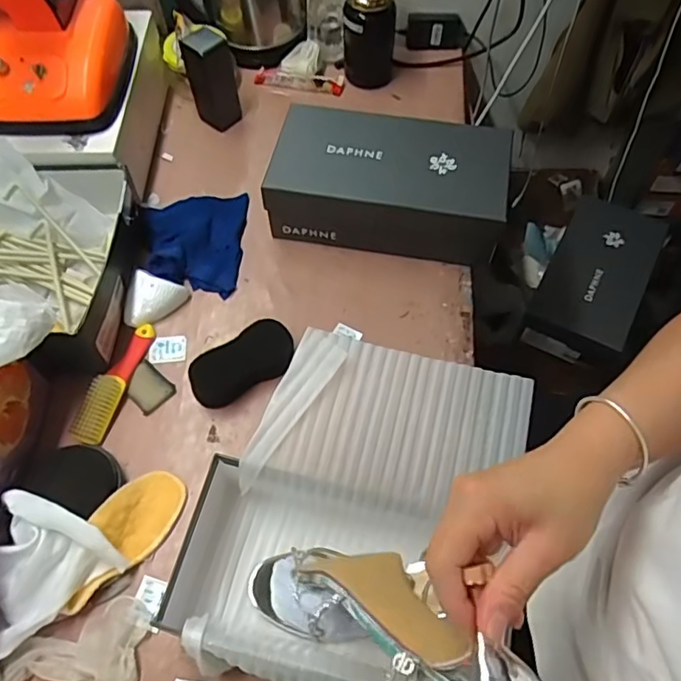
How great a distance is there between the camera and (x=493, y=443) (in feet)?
1.74

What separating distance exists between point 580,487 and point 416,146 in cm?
53.6

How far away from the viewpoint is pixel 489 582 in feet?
0.95

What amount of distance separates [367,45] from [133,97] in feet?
1.15

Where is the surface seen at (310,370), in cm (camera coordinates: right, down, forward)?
(-2.9, 2.8, 54.0)

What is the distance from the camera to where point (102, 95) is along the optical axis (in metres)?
0.74

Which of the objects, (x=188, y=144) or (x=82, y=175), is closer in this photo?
(x=82, y=175)

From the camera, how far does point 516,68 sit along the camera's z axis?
983mm

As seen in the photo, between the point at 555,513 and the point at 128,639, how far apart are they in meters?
0.45

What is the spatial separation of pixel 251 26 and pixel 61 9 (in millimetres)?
312

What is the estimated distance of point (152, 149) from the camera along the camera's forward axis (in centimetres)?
83.9

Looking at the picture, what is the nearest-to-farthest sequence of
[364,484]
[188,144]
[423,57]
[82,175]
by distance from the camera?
[364,484], [82,175], [188,144], [423,57]

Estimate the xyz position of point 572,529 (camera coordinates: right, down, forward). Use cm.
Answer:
(12.1, 9.9, 29.4)

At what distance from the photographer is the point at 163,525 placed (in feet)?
1.95

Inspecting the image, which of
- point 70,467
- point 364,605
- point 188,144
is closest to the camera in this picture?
point 364,605

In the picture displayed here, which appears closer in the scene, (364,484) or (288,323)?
(364,484)

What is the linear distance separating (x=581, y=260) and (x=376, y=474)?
0.69 m

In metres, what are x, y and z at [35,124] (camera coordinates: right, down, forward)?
(-0.371, -0.263, 0.706)

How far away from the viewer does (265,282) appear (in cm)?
76.2

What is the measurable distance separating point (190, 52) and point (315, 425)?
0.56 m

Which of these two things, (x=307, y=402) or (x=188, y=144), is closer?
(x=307, y=402)

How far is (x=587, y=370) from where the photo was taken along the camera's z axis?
976mm

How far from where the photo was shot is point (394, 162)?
71.7 centimetres
